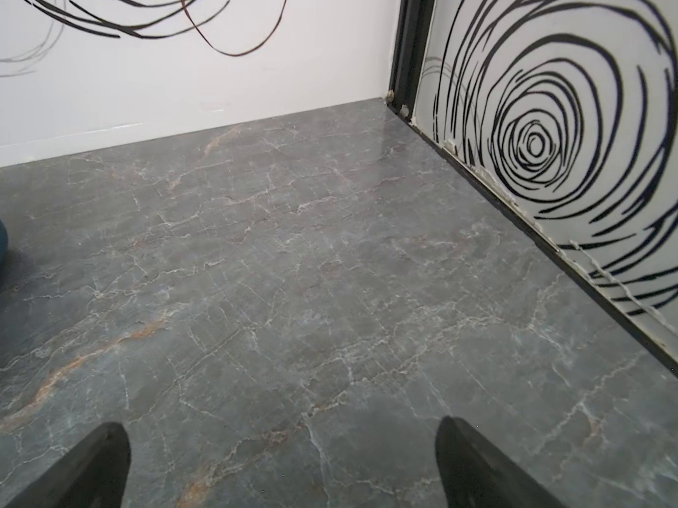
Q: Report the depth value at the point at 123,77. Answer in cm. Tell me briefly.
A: 36.1 cm or so.
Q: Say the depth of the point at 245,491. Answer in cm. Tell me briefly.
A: Looks like 15.2 cm.
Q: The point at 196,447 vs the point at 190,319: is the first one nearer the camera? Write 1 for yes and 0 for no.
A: 1
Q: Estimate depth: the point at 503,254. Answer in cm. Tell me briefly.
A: Maybe 26.5 cm.
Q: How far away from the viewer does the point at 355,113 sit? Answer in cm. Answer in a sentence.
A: The depth is 42.4 cm.
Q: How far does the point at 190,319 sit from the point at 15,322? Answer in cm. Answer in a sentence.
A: I'd say 12.6 cm.
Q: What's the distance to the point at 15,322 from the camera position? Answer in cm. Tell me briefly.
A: Roughly 19.5 cm.
